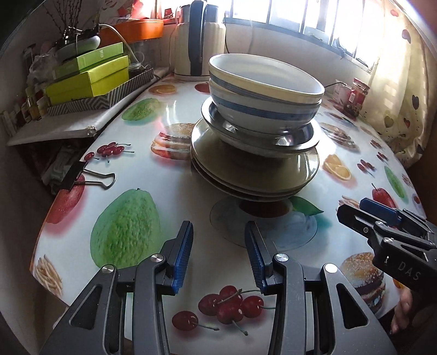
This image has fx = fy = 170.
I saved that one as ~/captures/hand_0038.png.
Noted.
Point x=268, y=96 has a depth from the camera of 0.100 m.
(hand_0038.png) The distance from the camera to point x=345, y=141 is 0.271 m.
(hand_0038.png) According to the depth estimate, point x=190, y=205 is 0.157 m from the camera.
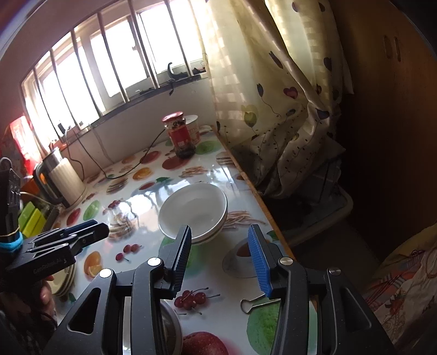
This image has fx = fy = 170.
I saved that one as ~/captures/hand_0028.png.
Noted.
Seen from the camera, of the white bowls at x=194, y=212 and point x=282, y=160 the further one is point x=282, y=160.
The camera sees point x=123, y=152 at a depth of 0.666 m.
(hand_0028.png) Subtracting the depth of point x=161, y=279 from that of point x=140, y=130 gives 0.568 m.
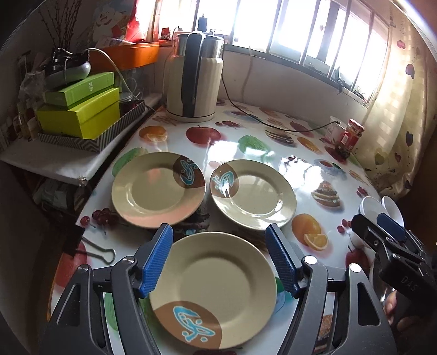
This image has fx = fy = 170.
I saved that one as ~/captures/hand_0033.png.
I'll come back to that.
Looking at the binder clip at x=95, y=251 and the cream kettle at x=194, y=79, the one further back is the cream kettle.
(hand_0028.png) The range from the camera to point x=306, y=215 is 0.591 m.
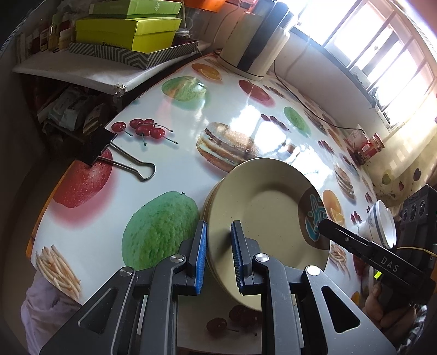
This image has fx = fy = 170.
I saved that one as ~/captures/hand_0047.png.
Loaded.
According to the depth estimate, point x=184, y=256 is 0.080 m from the camera.
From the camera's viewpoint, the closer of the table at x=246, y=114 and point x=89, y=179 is point x=89, y=179.
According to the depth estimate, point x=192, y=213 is 0.160 m from the camera.
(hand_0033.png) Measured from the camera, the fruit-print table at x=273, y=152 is 0.384 m away.
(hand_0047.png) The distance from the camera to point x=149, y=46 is 0.249 m.
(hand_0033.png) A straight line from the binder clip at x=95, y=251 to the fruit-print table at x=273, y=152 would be 0.404 m long.
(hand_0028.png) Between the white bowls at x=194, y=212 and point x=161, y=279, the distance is 0.218 m.
